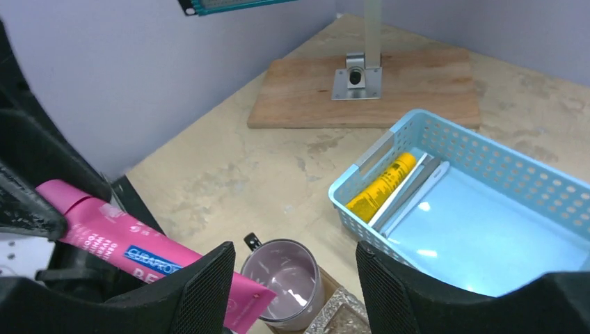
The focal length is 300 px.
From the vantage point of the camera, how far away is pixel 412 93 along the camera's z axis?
1.924 feet

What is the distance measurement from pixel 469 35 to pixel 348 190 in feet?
1.533

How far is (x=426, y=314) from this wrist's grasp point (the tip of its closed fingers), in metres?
0.086

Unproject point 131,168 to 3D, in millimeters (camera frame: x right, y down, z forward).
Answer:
(-385, -5, 684)

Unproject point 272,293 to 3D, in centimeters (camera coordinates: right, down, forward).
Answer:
(-1.7, 7.5, 18.3)

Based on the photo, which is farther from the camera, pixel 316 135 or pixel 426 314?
pixel 316 135

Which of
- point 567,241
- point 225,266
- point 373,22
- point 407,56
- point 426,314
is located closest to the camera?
point 426,314

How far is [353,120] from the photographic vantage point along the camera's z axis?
577 millimetres

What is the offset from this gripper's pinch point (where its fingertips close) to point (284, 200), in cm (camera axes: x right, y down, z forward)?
(-2.4, 1.5, 37.3)

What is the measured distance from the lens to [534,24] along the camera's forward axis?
0.536m

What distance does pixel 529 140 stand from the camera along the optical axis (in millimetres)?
489

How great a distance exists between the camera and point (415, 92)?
58.7 centimetres

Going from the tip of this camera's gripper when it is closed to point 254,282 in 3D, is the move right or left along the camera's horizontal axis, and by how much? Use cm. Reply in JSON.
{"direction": "left", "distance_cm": 2.5}

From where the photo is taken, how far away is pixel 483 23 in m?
0.596

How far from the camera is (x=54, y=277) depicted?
33.9 centimetres

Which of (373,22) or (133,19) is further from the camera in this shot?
(133,19)

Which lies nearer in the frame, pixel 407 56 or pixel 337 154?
pixel 337 154

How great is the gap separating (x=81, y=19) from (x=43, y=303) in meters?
0.617

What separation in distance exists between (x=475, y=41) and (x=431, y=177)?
362 millimetres

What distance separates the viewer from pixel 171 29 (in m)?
0.589

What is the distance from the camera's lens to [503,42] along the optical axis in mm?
591

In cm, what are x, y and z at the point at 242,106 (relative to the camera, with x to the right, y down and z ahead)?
(-13.2, -14.8, 69.1)

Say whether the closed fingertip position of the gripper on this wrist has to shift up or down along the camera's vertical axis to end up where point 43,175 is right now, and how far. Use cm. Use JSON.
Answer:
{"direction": "up", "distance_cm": 3.3}

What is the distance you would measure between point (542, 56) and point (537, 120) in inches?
5.59

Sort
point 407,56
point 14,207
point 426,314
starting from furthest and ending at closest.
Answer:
point 407,56 → point 14,207 → point 426,314

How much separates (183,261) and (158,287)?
0.302 feet

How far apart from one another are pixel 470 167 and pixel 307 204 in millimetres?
260
